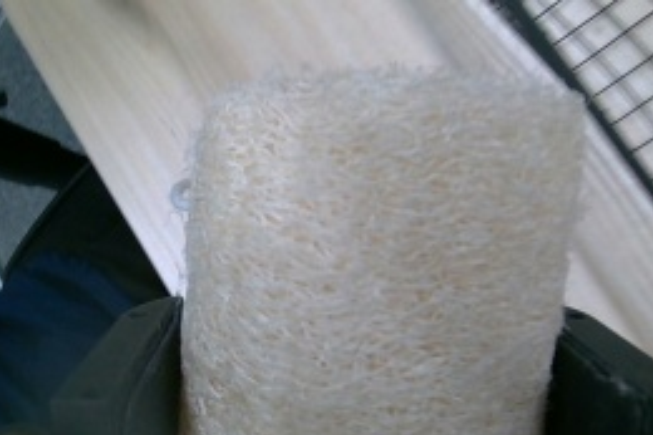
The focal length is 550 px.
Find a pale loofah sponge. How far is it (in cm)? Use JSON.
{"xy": [385, 182], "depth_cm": 6.4}
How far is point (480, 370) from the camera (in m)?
0.071
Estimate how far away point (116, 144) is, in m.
0.311
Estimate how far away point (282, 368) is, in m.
0.071
